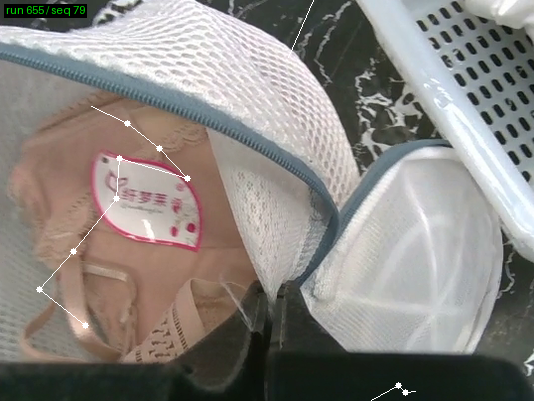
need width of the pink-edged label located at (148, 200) 0.034 m
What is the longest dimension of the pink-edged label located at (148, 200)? 0.048 m
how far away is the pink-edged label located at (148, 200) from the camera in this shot 0.184 m
